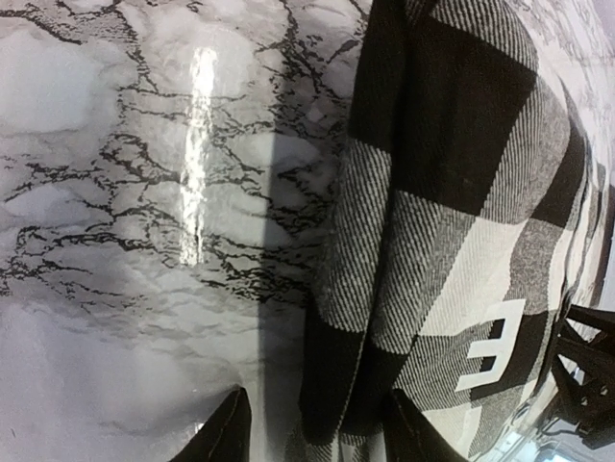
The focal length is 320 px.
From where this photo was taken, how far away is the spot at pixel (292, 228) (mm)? Estimated at 94 millimeters.
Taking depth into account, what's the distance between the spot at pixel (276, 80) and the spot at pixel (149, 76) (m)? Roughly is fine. Roughly 0.03 meters.
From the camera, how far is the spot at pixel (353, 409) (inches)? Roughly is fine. The camera is 3 inches from the spot at pixel (353, 409).
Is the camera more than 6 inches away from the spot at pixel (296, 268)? no
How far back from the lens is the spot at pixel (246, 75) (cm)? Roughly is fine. I'd say 8 centimeters.
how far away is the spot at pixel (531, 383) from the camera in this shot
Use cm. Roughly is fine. The depth is 16 centimeters.
